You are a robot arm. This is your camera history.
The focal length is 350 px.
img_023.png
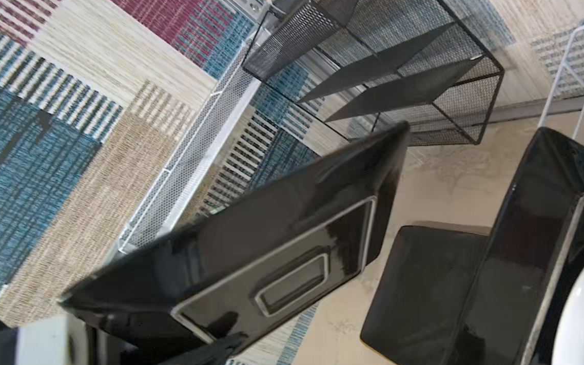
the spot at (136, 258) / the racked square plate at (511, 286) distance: 213 millimeters
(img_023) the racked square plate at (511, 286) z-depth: 194 millimeters
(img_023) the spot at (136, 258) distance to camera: 188 millimeters
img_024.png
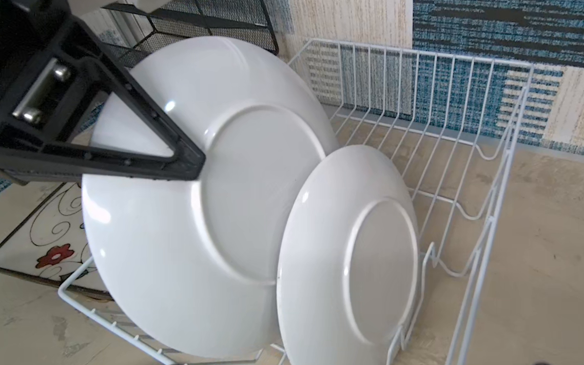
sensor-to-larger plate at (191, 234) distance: 196 millimeters
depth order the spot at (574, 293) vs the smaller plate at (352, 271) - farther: The spot at (574, 293)
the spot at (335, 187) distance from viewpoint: 252 millimeters
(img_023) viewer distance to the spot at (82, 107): 687 millimeters
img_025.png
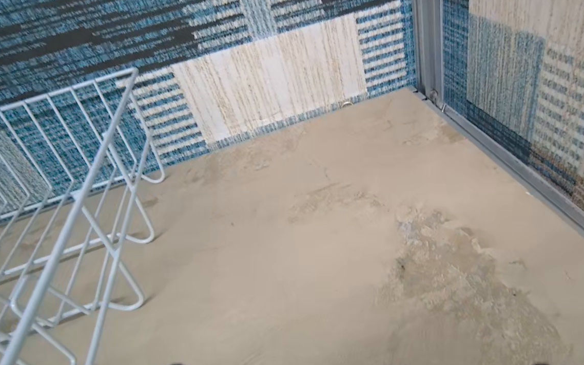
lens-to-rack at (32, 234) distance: 470 millimeters
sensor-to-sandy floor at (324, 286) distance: 281 millimeters
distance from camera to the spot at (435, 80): 511 millimeters
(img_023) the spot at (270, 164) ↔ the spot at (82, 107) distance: 341 millimeters
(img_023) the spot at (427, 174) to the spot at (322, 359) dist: 394 millimeters
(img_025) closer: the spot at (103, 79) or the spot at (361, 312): The spot at (361, 312)
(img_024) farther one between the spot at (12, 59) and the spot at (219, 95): The spot at (219, 95)
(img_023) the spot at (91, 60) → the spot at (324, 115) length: 451 millimeters
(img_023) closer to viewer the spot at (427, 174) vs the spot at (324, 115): The spot at (427, 174)
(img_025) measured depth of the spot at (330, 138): 449 millimeters
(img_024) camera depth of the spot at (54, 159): 164 millimeters
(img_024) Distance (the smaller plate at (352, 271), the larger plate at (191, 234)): 112 millimeters
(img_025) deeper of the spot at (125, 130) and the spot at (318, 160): The spot at (125, 130)
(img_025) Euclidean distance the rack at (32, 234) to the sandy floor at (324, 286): 374 millimeters
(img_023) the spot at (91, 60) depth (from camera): 688 millimeters
